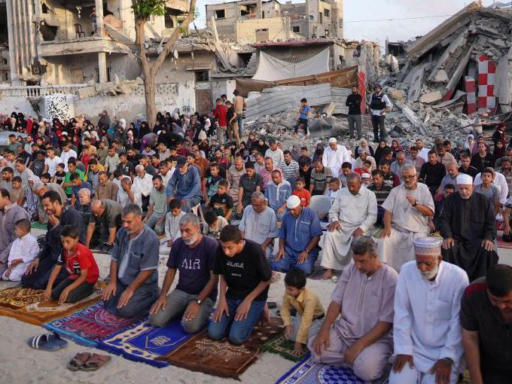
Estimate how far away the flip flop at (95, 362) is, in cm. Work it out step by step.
Edges: (85, 359), (111, 359)
Real size ≈ 23.1 cm
Size in pixels = 111 − 85 = 26 px
Focal length ≈ 520 px
Distance from the camera = focal length × real size / size in pixels = 520 × 23.1 / 26 = 462.0 cm
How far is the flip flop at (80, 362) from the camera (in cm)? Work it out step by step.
Edges: (67, 368), (91, 353)
Real size ≈ 25.4 cm
Size in pixels = √((91 − 67)² + (368 − 353)²) = 28 px
Distance from the camera = focal length × real size / size in pixels = 520 × 25.4 / 28 = 471.7 cm
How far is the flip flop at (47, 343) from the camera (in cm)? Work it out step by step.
Edges: (27, 341), (67, 341)
Real size ≈ 39.1 cm
Size in pixels = 67 − 27 = 40 px
Distance from the camera = focal length × real size / size in pixels = 520 × 39.1 / 40 = 508.3 cm
